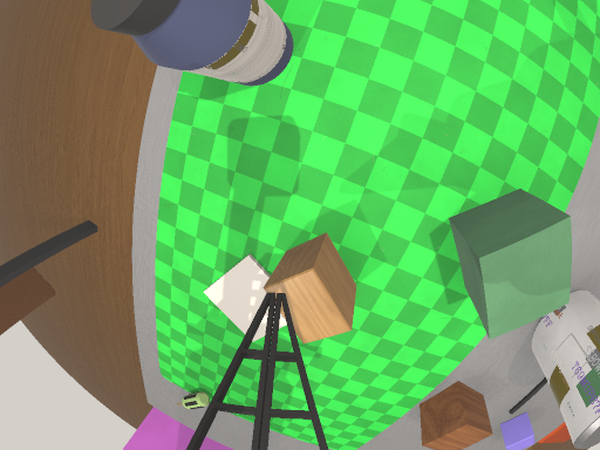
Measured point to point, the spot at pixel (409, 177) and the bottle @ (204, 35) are 12.5 centimeters apart.
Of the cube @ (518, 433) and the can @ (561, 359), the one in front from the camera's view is the can.
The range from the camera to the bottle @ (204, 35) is 7.1 centimeters.
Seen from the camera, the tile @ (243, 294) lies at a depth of 19.9 centimeters.
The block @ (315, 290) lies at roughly 13.1 centimeters from the camera.
